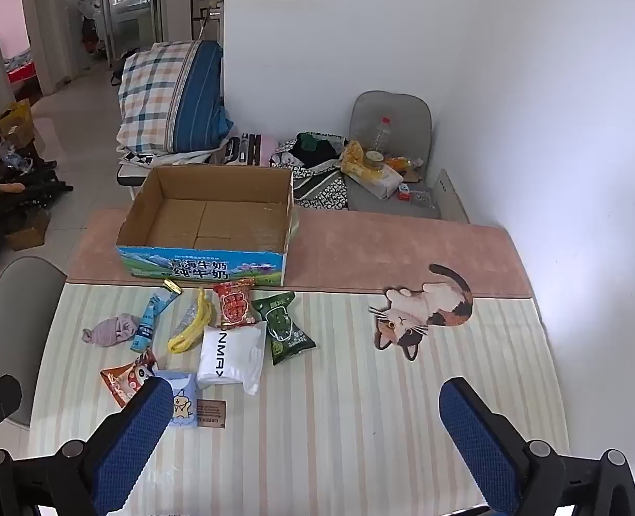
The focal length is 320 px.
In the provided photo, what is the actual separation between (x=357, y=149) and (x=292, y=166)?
0.982 ft

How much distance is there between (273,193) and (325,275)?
9.74 inches

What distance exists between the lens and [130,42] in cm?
305.5

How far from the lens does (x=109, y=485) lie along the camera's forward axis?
0.055 m

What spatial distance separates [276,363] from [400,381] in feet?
0.786

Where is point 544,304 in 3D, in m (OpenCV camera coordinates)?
(0.622, 0.109, 0.705)

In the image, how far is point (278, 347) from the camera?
0.549 meters

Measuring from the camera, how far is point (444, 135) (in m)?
1.306

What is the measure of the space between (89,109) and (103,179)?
1.511 meters

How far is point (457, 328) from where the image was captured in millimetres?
653

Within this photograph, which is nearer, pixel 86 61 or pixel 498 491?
pixel 498 491

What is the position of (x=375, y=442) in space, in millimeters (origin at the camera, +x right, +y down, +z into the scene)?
(106, 322, 489)

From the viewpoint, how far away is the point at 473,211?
1.098m

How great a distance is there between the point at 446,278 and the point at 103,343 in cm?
77.2

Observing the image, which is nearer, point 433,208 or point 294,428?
point 294,428

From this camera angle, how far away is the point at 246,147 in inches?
51.96

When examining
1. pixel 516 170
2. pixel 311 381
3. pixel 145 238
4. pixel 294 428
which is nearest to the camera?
pixel 294 428

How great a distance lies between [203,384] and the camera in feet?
1.670

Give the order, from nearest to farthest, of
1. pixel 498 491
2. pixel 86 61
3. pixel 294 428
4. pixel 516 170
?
1. pixel 498 491
2. pixel 294 428
3. pixel 516 170
4. pixel 86 61

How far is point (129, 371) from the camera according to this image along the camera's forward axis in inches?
17.73

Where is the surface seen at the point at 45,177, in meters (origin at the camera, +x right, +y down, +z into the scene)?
(-1.769, -0.586, 1.486)

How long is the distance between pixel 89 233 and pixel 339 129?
1.164m

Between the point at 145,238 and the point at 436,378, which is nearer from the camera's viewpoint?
the point at 436,378
